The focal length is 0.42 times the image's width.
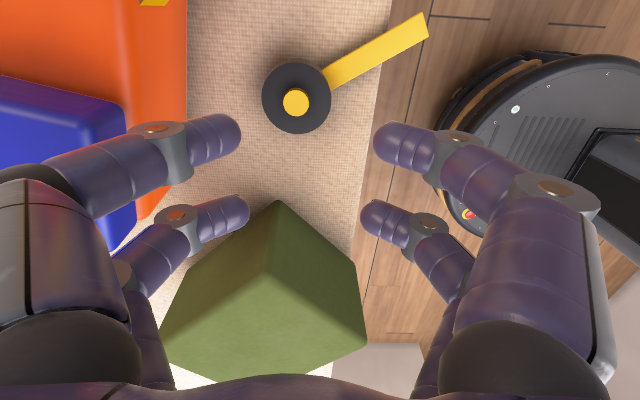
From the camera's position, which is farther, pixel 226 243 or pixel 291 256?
pixel 226 243

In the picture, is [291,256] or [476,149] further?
[291,256]

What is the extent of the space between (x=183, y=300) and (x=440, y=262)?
0.893 feet

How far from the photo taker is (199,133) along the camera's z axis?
0.11 metres

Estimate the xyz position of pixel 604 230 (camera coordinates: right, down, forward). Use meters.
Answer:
(0.736, 0.079, 0.730)

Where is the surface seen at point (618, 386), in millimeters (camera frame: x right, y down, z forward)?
(1634, 1021, 1544)

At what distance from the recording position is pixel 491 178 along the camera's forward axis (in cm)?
9.1

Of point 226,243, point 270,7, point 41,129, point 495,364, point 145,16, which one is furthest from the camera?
point 226,243

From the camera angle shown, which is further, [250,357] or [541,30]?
[541,30]

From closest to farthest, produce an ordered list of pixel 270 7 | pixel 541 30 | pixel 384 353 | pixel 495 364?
pixel 495 364 < pixel 270 7 < pixel 541 30 < pixel 384 353

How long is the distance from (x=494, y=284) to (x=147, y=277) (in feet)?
0.38

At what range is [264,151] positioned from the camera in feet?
0.90

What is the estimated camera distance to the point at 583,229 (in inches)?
2.60

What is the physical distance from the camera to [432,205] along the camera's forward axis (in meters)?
1.21

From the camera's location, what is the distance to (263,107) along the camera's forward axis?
0.23m

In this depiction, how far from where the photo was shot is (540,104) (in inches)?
28.06

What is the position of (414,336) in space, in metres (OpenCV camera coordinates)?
(0.598, 0.864, 1.785)

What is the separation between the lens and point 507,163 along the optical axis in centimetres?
9.4

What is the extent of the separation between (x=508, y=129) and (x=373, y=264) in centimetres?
86.3

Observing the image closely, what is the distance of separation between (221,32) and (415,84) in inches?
33.41

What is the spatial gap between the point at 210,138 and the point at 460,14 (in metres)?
0.98

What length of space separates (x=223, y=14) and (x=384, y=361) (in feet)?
6.37

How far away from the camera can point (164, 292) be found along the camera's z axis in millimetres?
389
